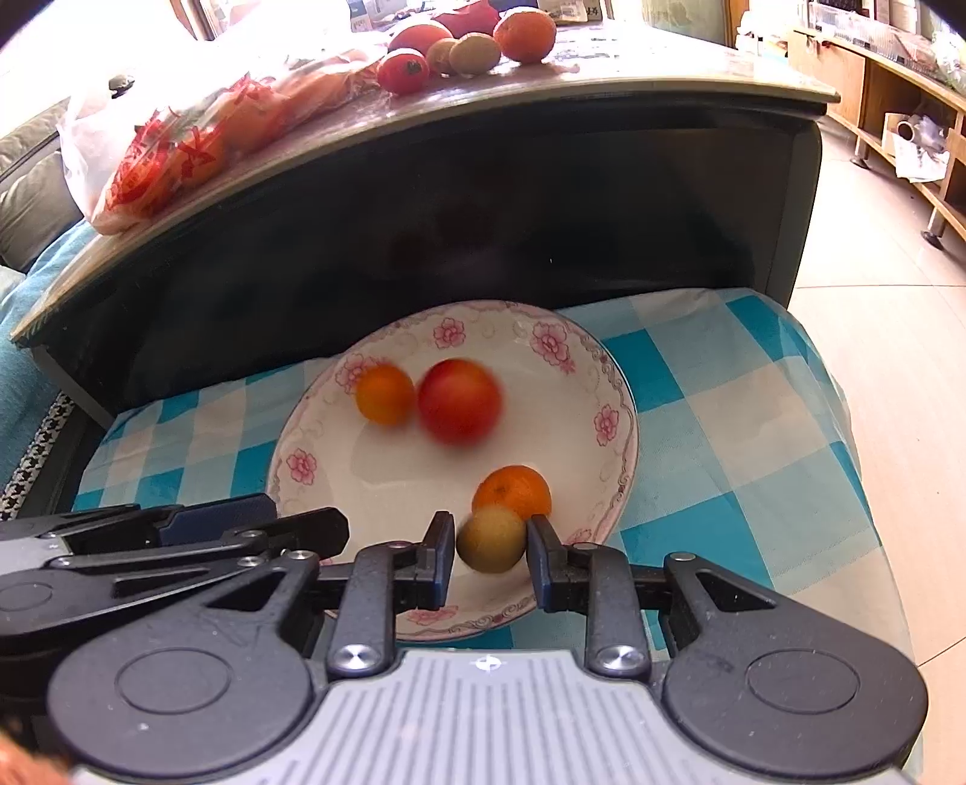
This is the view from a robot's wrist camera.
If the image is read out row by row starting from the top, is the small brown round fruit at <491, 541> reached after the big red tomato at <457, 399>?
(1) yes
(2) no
(1) yes
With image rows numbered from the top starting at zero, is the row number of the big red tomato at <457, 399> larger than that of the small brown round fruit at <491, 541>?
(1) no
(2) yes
(1) no
